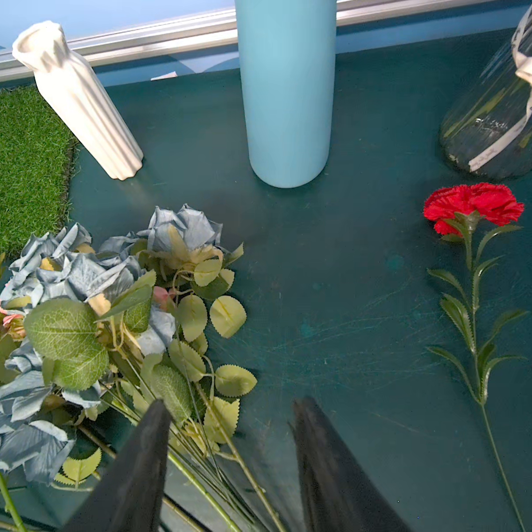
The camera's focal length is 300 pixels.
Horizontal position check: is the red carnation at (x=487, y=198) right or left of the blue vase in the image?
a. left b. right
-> b
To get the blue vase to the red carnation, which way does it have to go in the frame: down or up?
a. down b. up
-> a
